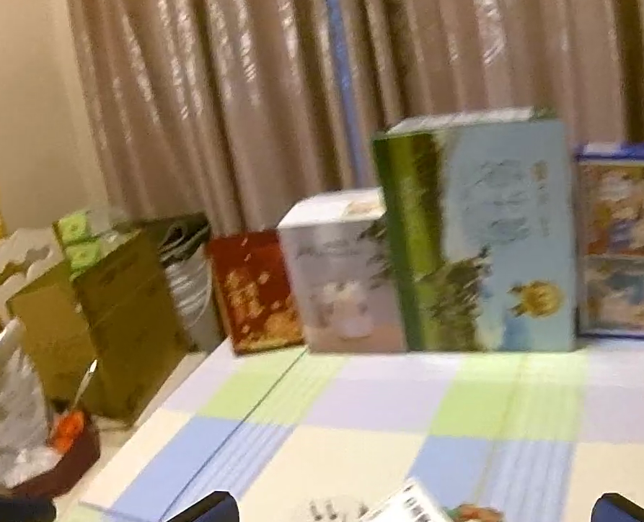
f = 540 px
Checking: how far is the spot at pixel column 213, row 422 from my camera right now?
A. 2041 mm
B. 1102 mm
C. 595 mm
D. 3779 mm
C

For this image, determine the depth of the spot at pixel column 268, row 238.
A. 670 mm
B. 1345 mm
A

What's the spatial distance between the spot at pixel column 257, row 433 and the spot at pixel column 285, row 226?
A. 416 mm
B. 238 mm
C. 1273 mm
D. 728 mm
B

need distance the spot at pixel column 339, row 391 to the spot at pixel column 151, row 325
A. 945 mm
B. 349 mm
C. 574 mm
A

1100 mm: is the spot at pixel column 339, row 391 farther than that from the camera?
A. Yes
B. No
B

